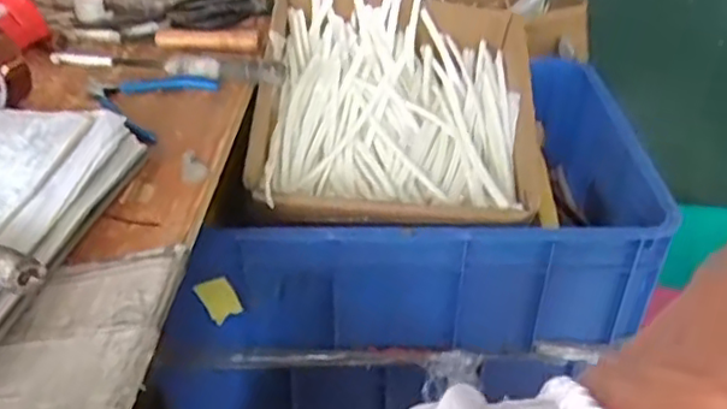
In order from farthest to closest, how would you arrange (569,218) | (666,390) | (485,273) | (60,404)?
(569,218) > (485,273) > (60,404) > (666,390)

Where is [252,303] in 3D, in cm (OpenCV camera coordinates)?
(-12.1, 10.8, 82.6)

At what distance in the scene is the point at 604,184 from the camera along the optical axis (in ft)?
3.263

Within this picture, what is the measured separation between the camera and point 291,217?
2.621 feet

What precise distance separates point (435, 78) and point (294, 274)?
0.346m

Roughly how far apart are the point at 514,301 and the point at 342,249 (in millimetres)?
207

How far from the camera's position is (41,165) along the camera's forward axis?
0.654 m

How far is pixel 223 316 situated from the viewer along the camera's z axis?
2.735 feet

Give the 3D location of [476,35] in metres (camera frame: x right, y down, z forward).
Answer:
(0.148, -0.223, 0.975)

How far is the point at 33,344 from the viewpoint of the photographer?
530 millimetres

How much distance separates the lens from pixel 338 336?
0.851 metres

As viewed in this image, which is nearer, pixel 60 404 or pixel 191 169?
pixel 60 404

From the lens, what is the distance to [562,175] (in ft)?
3.608

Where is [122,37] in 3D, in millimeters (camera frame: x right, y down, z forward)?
(-286, -198, 899)

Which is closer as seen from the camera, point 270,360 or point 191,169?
point 191,169

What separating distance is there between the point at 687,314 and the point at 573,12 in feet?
4.301

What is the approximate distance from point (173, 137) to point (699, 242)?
1153mm

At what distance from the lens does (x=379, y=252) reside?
2.537ft

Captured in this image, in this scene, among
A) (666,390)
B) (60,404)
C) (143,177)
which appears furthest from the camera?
(143,177)

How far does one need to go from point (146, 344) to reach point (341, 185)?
0.392m

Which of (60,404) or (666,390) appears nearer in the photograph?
(666,390)

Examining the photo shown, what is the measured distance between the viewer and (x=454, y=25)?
0.970 metres

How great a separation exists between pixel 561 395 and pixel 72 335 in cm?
38.9
